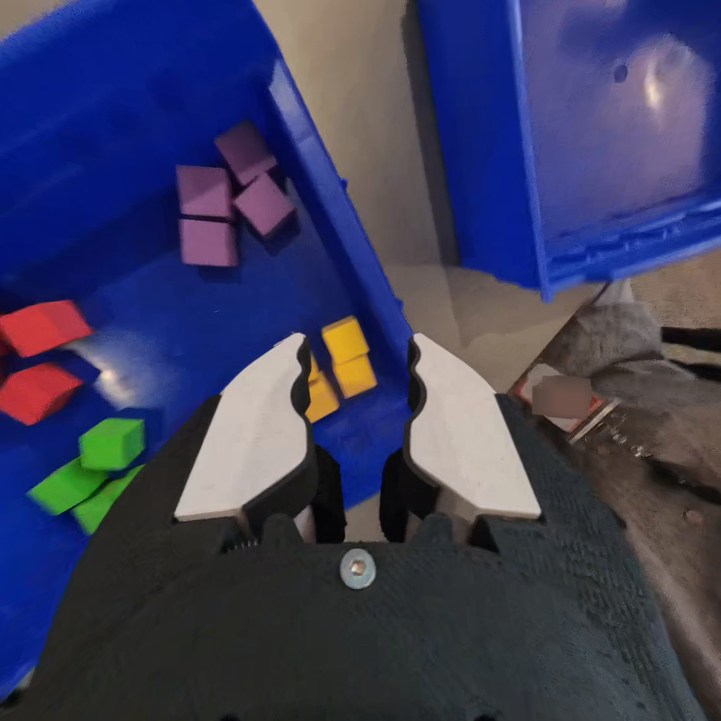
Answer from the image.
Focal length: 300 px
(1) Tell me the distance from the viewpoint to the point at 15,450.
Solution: Maybe 22.0 cm.
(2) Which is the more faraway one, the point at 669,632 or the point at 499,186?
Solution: The point at 669,632 is more distant.
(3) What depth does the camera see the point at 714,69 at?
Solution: 21.8 cm from the camera.
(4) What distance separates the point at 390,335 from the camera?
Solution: 19.0 cm from the camera.
